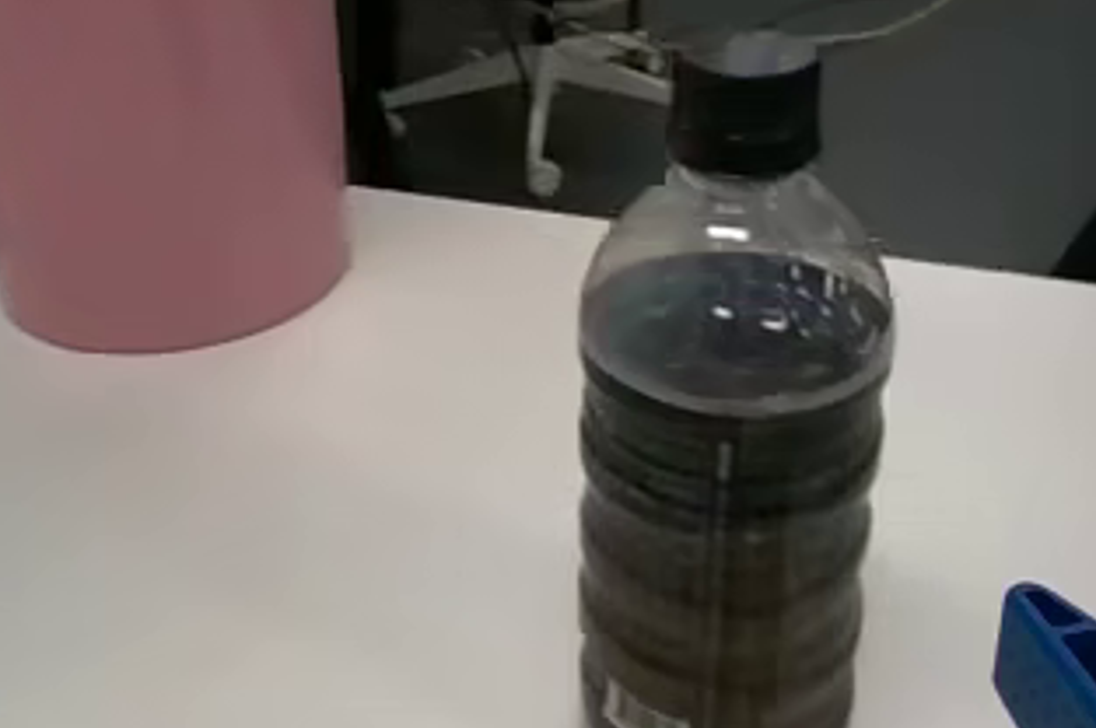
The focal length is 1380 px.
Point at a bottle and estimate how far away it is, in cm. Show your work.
Pixel: (733, 488)
Opposite edges: (579, 423), (884, 423)
Apparent span = 884 − 579 = 305 px
Actual span ≈ 6.6 cm
Distance = focal length × actual span / apparent span = 1380 × 6.6 / 305 = 29.9 cm
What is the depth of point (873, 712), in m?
0.36
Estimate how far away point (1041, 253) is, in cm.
230.3
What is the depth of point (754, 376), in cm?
27.5
